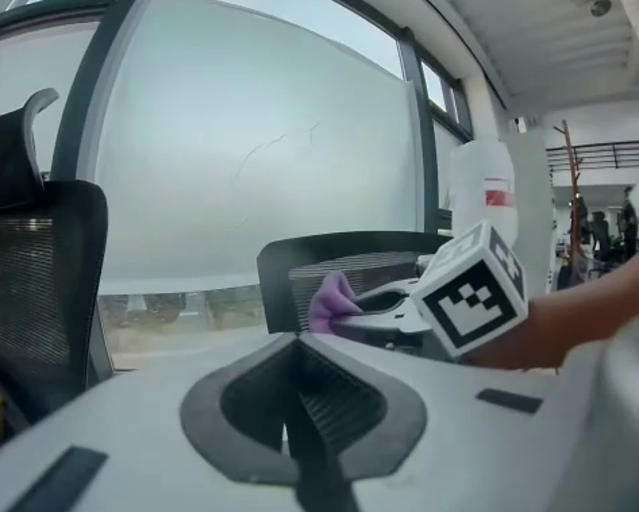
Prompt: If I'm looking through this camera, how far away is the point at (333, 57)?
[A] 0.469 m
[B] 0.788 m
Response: B

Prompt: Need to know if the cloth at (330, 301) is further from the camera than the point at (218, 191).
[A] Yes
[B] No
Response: B

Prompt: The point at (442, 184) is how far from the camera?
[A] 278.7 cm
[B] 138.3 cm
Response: B

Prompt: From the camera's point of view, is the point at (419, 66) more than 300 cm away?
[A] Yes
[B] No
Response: B

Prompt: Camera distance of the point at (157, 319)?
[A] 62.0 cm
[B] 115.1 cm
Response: A

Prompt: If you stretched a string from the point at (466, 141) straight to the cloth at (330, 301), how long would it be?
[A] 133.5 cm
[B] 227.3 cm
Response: B

